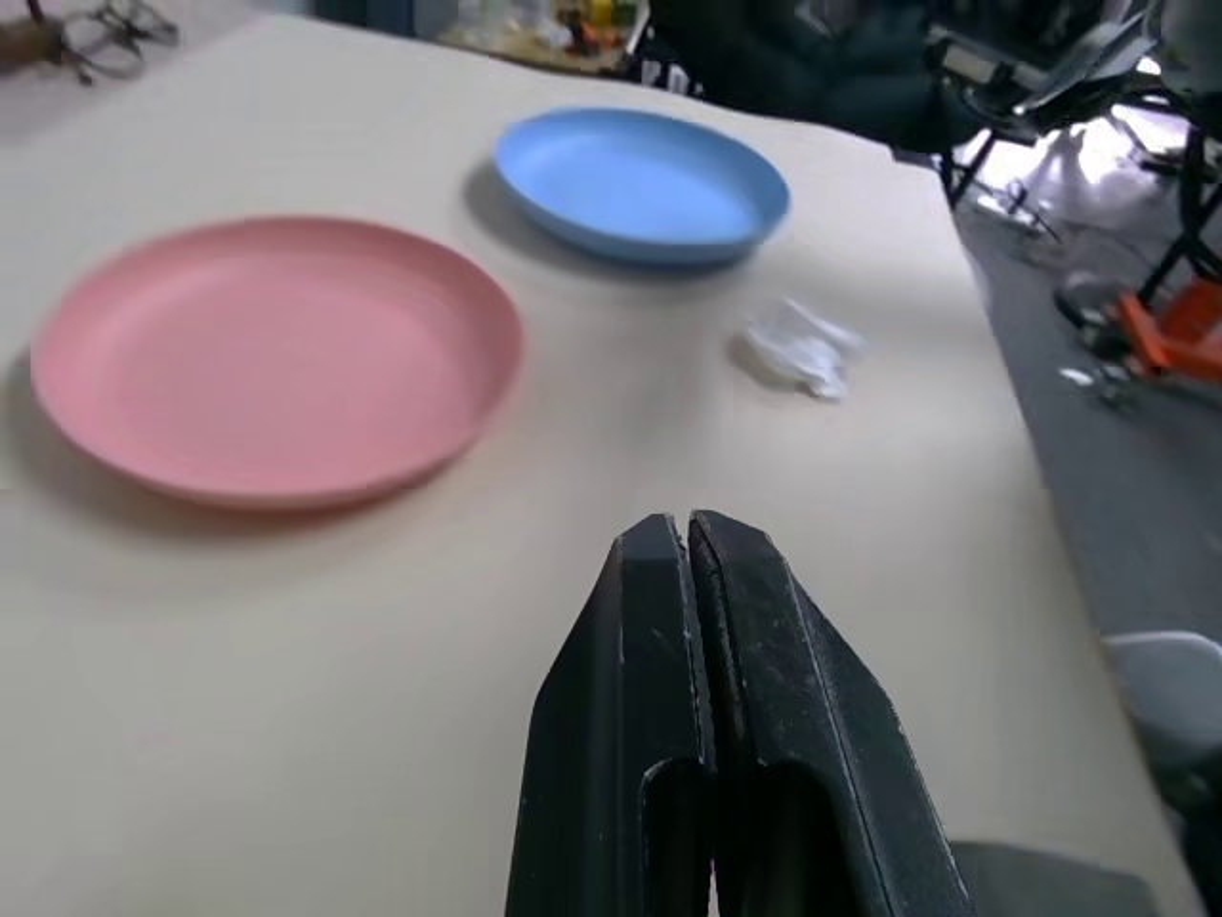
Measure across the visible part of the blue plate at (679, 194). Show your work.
Physical span ≈ 18.5 cm
Edge pixels: (497, 158), (782, 215)
Span in pixels = √((782 - 497)² + (215 - 158)²) = 291 px
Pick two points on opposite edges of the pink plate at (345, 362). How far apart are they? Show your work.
Physical span ≈ 18.8 cm
Edge pixels: (33, 362), (520, 362)
Span in pixels = 520 - 33 = 487 px
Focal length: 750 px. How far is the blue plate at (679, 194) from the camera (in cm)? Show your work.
Depth = focal length · physical span / span in pixels = 750 · 18.5 / 291 = 47.7 cm
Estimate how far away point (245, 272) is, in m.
0.37
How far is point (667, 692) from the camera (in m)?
0.06
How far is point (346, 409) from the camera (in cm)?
31.2
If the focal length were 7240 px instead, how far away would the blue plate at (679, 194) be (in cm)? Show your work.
Depth = focal length · physical span / span in pixels = 7240 · 18.5 / 291 = 460.3 cm
